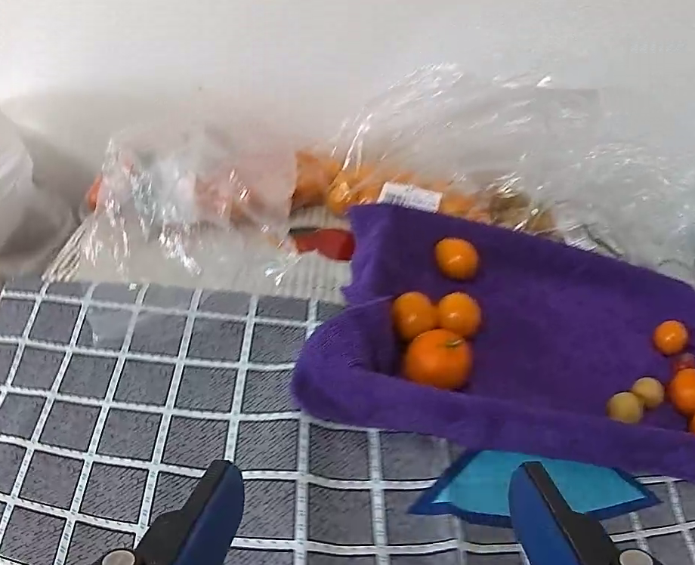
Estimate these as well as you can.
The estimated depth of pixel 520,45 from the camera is 17.2 inches.
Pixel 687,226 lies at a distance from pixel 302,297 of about 18.2 inches.
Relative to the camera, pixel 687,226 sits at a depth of 17.9 inches.
